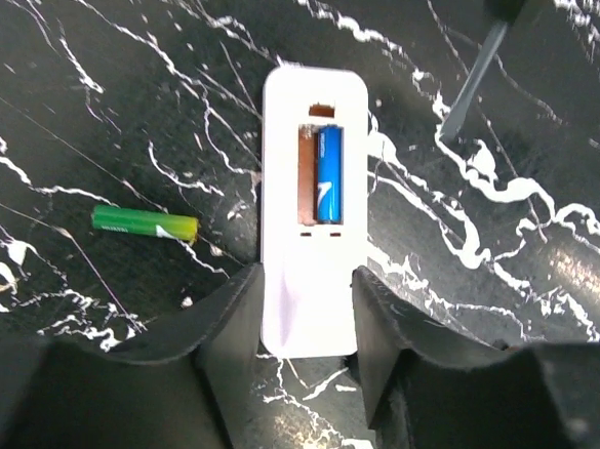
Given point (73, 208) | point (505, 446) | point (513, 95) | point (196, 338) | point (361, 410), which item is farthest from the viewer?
point (513, 95)

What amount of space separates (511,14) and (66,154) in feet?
0.576

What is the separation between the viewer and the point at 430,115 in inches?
8.36

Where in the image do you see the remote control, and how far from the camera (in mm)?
(315,209), 183 mm

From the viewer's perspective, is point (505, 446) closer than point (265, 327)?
Yes

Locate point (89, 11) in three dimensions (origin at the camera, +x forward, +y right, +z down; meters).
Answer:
(0.180, -0.094, -0.095)

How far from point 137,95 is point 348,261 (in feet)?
0.401

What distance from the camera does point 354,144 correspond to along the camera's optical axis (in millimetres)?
185

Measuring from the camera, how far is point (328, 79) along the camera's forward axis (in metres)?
0.183

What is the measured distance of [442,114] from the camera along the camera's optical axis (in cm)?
21.4

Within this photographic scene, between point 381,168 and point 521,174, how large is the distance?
86 mm

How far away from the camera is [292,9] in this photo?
198mm

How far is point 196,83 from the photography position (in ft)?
0.618

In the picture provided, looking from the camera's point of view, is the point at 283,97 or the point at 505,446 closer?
the point at 505,446

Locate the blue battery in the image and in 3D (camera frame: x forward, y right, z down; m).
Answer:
[328, 173], at (0.182, 0.013, -0.023)

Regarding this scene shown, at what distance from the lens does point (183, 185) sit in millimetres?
186

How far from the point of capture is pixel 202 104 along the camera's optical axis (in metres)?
0.189

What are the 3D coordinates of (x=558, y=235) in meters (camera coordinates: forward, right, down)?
(0.227, 0.151, 0.006)

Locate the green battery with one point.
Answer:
(146, 222)

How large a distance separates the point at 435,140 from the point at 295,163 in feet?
0.272

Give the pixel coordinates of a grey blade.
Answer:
(472, 86)
